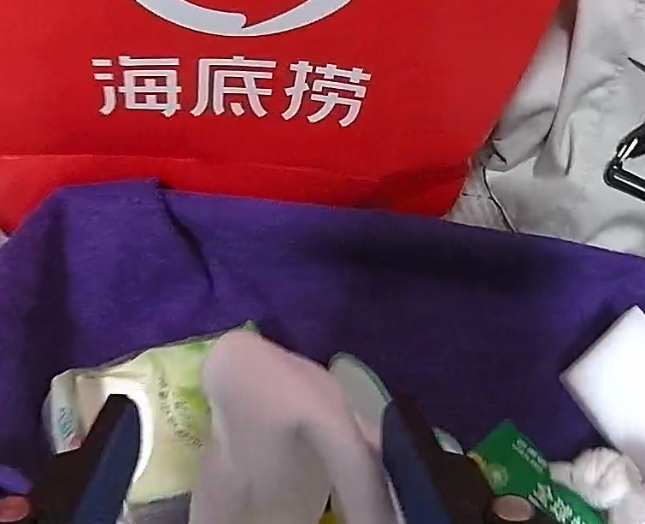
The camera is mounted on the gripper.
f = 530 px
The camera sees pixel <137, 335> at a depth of 20.6 cm.
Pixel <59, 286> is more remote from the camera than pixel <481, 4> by 3.3 cm.
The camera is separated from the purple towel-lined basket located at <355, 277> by 24.1 cm.
